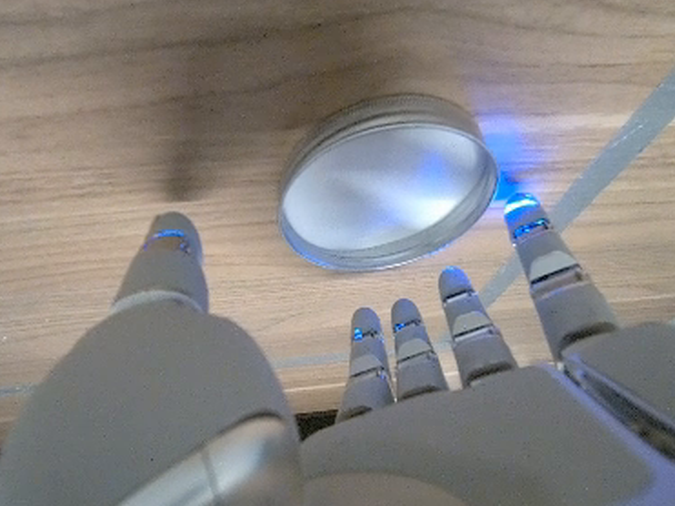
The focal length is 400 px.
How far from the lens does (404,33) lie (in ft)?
0.396

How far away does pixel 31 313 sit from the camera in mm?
218

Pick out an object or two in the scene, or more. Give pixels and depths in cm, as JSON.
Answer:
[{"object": "round silver jar lid", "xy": [386, 181], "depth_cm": 16.3}]

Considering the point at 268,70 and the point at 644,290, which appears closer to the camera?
the point at 268,70

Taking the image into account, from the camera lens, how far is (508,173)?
180 millimetres

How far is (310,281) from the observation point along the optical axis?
233mm

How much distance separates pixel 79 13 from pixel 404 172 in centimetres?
11.1

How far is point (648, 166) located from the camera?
191 millimetres

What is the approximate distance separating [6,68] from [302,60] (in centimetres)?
8.1

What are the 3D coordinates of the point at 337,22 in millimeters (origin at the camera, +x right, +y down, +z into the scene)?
(-1, -56, 115)

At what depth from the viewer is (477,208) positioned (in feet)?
0.589

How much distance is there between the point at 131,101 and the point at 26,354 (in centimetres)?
23.1

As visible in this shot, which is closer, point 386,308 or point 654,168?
point 654,168

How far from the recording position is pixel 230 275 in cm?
21.4

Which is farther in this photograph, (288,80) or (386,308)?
(386,308)

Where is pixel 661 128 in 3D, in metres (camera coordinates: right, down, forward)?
(0.125, -0.043, 0.171)

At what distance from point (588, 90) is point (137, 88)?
0.148 meters

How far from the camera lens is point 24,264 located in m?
0.180
